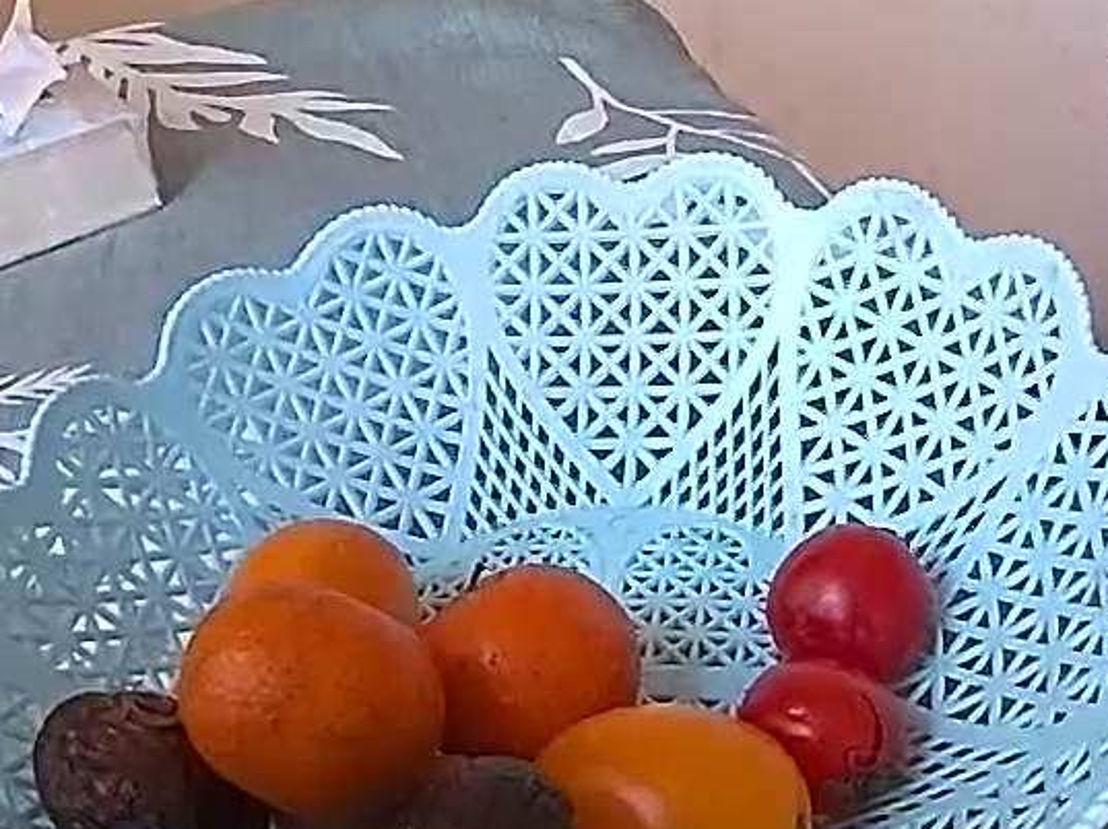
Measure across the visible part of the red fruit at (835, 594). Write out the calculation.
Real size ≈ 2.9 cm
Opposite edges: (771, 579), (932, 618)
Apparent size = √((932 − 771)² + (618 − 579)²) = 166 px
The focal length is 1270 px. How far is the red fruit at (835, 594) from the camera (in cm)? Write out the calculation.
Depth = focal length × real size / apparent size = 1270 × 2.9 / 166 = 22.2 cm
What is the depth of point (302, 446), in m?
0.270
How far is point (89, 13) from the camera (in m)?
1.102
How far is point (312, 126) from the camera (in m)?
0.507
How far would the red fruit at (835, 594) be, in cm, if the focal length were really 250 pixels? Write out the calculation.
Depth = focal length × real size / apparent size = 250 × 2.9 / 166 = 4.4 cm
